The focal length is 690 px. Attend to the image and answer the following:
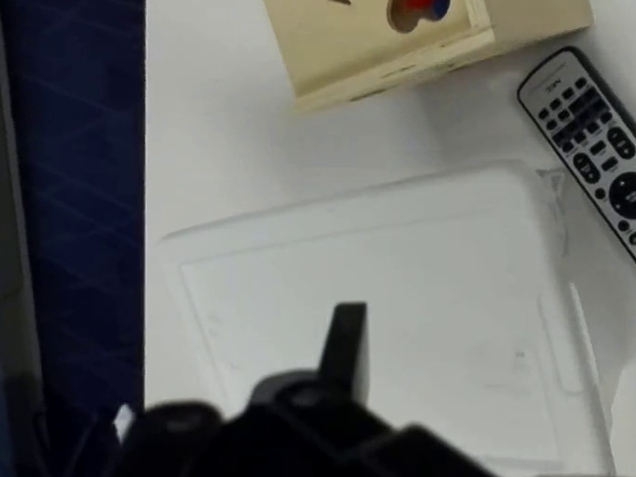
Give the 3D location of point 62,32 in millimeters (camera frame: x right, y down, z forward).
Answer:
(-689, -565, 2025)

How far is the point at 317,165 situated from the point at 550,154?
204mm

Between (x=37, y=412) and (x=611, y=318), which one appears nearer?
(x=611, y=318)

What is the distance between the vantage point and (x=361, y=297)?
42.6 centimetres

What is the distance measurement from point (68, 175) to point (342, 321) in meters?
2.23

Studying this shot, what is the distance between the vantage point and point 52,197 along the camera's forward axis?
2.34 metres

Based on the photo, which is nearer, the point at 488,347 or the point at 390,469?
the point at 390,469

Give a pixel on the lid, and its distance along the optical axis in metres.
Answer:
[397,285], 0.404 metres

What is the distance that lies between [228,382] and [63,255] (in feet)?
6.63

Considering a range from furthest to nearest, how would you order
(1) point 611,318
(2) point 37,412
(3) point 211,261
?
(2) point 37,412 → (3) point 211,261 → (1) point 611,318

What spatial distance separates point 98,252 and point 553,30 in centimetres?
208.3

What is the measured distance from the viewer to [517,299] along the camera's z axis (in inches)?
13.93

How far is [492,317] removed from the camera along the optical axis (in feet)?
1.21

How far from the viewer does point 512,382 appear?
14.60 inches

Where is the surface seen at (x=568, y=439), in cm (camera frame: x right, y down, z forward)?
(13.6, 11.0, 35.8)

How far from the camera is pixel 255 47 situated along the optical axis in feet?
1.92

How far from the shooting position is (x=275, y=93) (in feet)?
1.92

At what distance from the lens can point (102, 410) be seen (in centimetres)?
259.0
